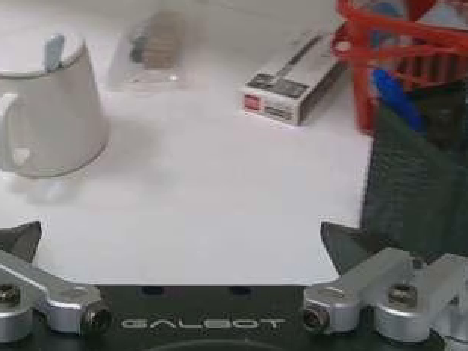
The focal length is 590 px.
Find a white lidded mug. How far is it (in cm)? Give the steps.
Position in the image: (43, 117)
Opposite edges: (20, 33), (61, 174)
Span in pixels = sqrt((61 - 20)^2 + (174 - 33)^2) = 147 px
True span ≈ 11.8 cm
Distance = focal length * true span / span in pixels = 590 * 11.8 / 147 = 47.4 cm
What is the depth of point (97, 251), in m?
0.401
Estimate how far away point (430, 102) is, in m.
0.346
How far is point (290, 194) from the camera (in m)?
0.433
